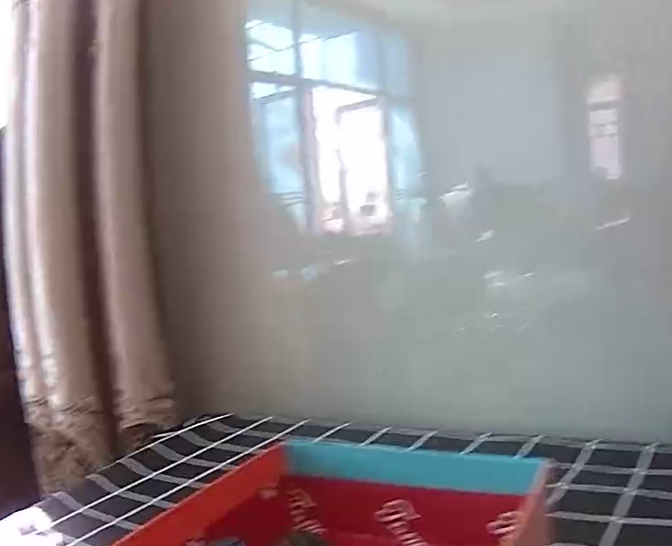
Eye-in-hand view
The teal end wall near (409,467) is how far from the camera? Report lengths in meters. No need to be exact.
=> 0.36 m
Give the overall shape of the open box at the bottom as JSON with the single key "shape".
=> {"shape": "rectangular"}
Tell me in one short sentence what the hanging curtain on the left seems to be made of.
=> It seems to be made of fabric.
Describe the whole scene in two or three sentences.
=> An open box with a red interior sits on a dark surface patterned with white grid lines. Behind it is a pale, glossy surface reflecting a bright window, and a beige-brown curtain hangs on the left.
